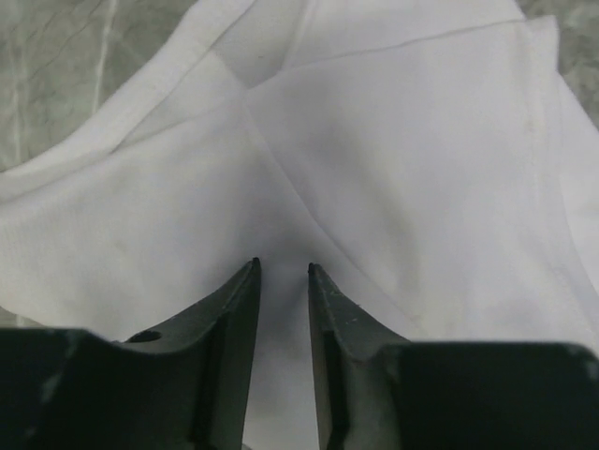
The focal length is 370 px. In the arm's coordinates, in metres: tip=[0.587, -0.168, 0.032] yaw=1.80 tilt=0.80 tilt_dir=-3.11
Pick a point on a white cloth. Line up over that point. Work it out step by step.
White cloth: at (396, 163)
Going straight down, the gripper lands at: (281, 267)
Error right in the image ~ 0.051 m
Error up in the image ~ 0.046 m
Image right, in the arm's axes = (cos(yaw), sin(yaw)) = (cos(1.80), sin(1.80)) = (-0.227, 0.974)
Image up, in the arm's axes = (-sin(yaw), cos(yaw)) = (-0.974, -0.227)
Move = error right * image right + error up * image up = 0.051 * (-0.227, 0.974) + 0.046 * (-0.974, -0.227) = (-0.056, 0.039) m
Goal = tip + move = (0.587, -0.168) + (-0.056, 0.039) = (0.531, -0.129) m
Length of the move = sqrt((-0.056)**2 + 0.039**2) = 0.068 m
Lined up already (within 0.02 m)? 0.068 >= 0.02, so no
